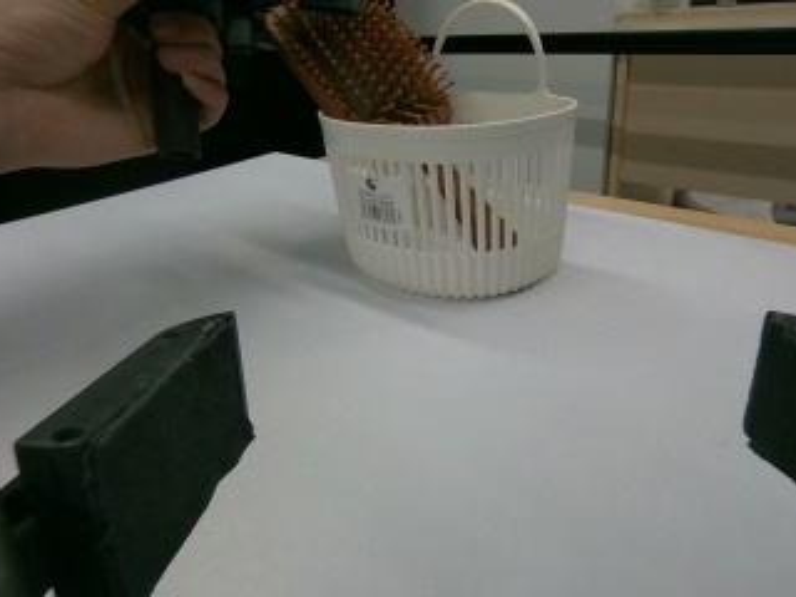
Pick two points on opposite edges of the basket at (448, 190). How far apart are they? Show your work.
Actual span ~ 14.1 cm
Edges: (335, 179), (573, 129)
Span in pixels = sqrt((573 - 335)**2 + (179 - 129)**2) = 243 px
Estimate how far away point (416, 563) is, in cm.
17.1
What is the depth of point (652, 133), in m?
1.386
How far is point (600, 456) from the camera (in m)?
0.208
